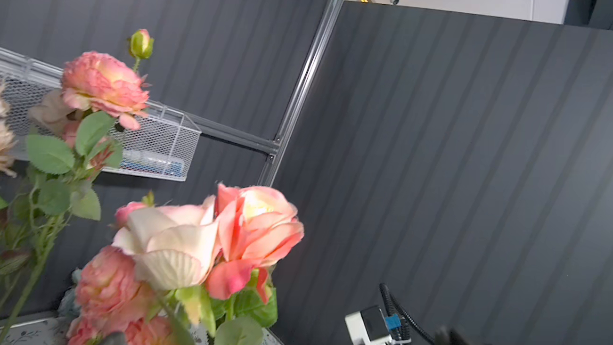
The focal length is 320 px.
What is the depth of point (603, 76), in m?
0.606
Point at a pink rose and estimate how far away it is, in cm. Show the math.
Position in the image: (100, 84)
Edge pixels: (97, 110), (117, 59)
Span in the image = √((117 - 97)² + (110 - 59)²) = 55 px
Actual span ≈ 5.2 cm
Depth = focal length · actual span / span in the image = 320 · 5.2 / 55 = 30.3 cm
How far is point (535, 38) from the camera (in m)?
0.675
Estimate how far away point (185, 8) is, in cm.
66.5
